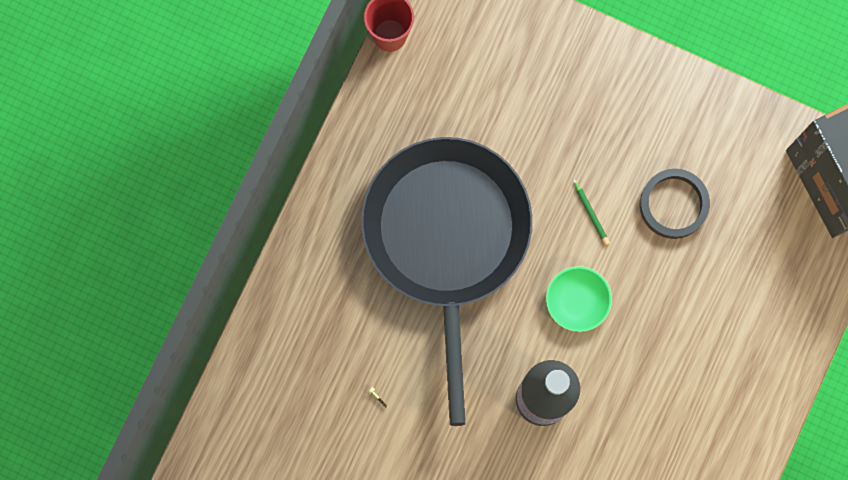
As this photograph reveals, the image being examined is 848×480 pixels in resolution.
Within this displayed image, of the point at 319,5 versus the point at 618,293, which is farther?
the point at 319,5

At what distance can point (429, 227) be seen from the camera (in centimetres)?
294.8

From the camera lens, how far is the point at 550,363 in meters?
2.72

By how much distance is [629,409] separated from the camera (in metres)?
2.92

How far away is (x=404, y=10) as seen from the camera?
2.93 m

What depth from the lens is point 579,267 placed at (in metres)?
2.92

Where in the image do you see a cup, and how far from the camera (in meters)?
(389, 23), 2.992 meters

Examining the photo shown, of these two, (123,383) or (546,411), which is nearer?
(546,411)

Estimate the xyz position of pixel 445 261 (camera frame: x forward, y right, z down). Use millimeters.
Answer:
(2941, 30, 30)

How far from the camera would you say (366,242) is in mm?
2903

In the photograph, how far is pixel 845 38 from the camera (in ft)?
12.46

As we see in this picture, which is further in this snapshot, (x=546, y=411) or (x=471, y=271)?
(x=471, y=271)

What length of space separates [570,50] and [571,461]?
588mm

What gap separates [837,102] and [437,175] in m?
1.11

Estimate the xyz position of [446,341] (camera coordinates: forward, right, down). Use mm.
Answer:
(2879, 31, 140)

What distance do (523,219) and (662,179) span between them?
0.678 feet

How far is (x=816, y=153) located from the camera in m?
2.83

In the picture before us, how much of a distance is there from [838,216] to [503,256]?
46.8cm

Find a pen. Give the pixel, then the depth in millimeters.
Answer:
(592,214), 2947 millimeters
